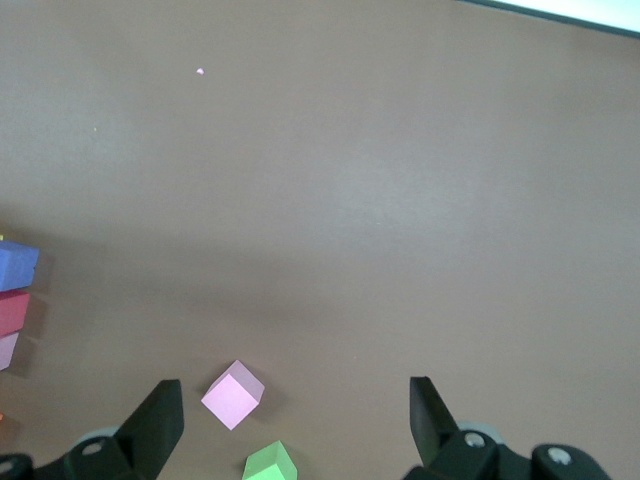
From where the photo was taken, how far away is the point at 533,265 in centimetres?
60.0

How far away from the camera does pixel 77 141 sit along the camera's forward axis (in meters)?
0.60

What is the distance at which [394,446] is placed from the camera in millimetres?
620

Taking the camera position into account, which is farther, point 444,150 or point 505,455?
point 444,150

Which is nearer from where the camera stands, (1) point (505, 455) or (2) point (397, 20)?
(1) point (505, 455)

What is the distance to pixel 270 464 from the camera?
57.4cm

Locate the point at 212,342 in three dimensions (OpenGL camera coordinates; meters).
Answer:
(-0.175, -0.160, -0.613)

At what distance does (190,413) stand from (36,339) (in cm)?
27.5

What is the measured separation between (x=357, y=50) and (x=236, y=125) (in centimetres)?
21.7

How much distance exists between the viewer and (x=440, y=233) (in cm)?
60.0

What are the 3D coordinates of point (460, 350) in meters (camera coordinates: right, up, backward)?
(0.218, -0.172, -0.610)

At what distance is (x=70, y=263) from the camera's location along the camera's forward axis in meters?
0.61

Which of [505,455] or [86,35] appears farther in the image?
[86,35]

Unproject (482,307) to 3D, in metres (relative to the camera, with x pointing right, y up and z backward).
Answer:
(0.251, -0.103, -0.605)

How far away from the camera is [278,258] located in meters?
0.60

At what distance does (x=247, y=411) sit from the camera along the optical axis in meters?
0.56

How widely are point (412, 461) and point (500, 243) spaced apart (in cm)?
37.7

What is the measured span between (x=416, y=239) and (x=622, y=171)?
33.2 cm

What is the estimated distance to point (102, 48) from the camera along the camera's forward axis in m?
0.59

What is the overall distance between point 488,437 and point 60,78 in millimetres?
734

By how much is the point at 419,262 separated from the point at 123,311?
1.556 ft
